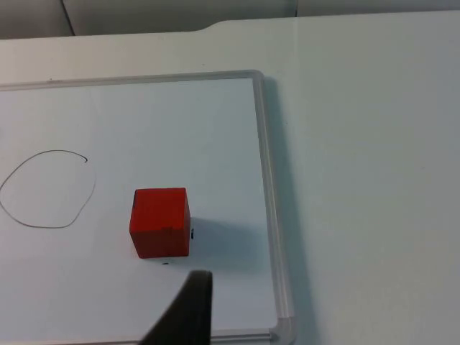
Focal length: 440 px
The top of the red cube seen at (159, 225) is 5.8 centimetres above the table.
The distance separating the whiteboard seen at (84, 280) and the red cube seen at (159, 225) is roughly 9.8 centimetres.
